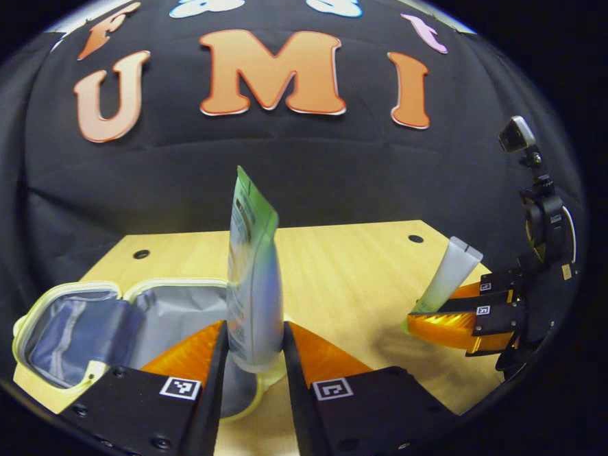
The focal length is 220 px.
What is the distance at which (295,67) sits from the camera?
0.416 meters

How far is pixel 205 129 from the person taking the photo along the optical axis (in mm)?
475

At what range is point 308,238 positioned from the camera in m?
0.653

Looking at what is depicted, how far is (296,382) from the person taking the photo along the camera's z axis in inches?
2.87

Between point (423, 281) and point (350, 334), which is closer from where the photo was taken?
point (350, 334)

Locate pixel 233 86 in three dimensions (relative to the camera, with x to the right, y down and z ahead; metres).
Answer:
(-0.151, -0.405, 0.419)

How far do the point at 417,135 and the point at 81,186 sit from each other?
1.159 metres

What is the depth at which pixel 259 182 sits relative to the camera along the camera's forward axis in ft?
1.969

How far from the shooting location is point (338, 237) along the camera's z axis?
66.7 centimetres

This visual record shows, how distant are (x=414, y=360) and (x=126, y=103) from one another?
936 mm

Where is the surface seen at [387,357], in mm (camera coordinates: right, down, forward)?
(153, 236, 285)

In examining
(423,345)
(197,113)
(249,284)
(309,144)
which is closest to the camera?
(249,284)

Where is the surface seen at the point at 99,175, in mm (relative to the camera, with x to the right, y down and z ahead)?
(-650, -203, 462)

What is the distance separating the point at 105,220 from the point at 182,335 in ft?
2.091

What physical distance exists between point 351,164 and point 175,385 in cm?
65.8

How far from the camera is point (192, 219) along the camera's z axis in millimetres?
628

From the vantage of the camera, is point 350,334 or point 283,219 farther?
point 283,219

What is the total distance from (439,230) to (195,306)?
947mm

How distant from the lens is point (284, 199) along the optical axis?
649mm

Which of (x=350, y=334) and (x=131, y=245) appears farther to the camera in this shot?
(x=131, y=245)

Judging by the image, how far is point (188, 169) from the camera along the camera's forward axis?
53.1 centimetres

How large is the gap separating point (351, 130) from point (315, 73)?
204mm

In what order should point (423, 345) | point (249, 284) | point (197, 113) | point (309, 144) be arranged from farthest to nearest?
point (309, 144) > point (197, 113) > point (423, 345) > point (249, 284)
